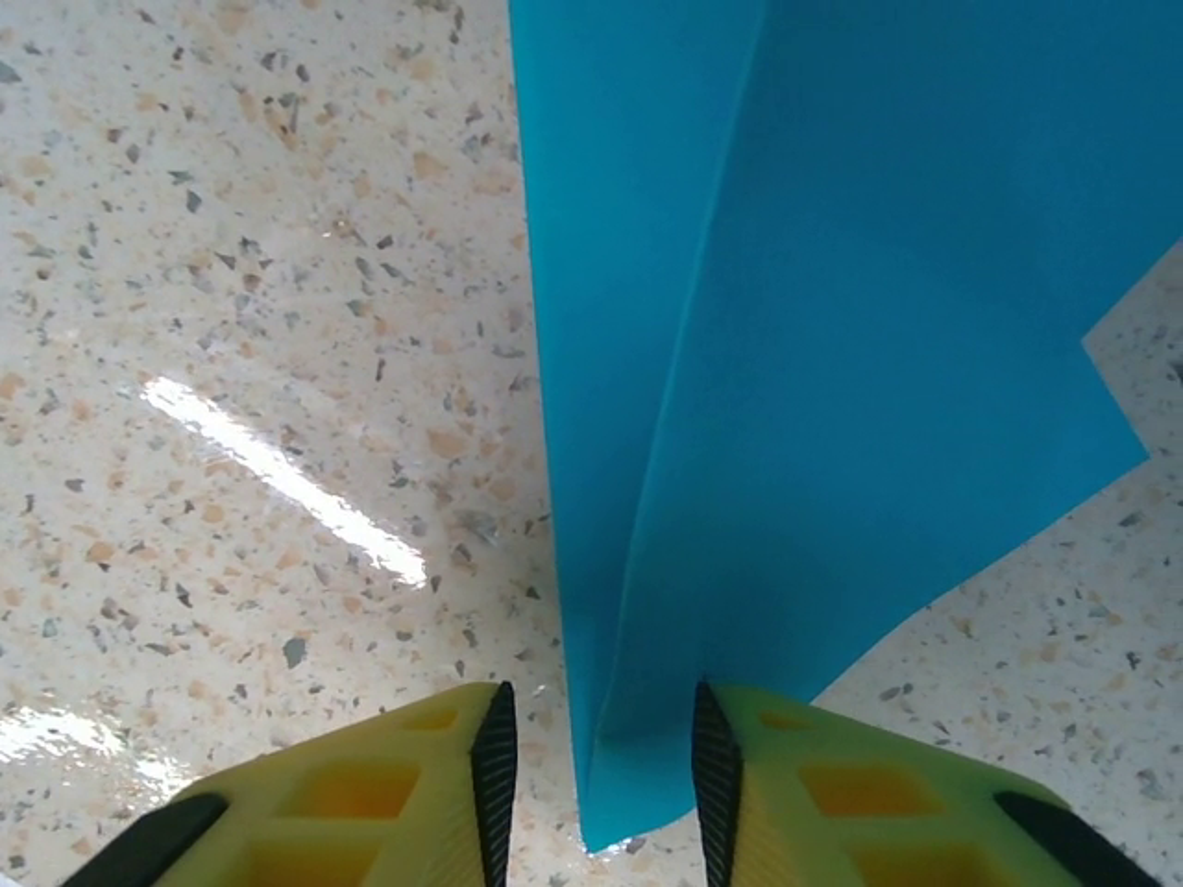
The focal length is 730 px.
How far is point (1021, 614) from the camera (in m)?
0.108
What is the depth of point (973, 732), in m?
0.112
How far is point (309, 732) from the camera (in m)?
0.114
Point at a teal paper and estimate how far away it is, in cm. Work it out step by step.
Pixel: (836, 230)
Opposite edges: (546, 425), (1126, 425)
Span in the image = 1126 - 546 = 580 px
Actual span ≈ 8.3 cm
Depth = focal length · actual span / span in the image = 730 · 8.3 / 580 = 10.4 cm
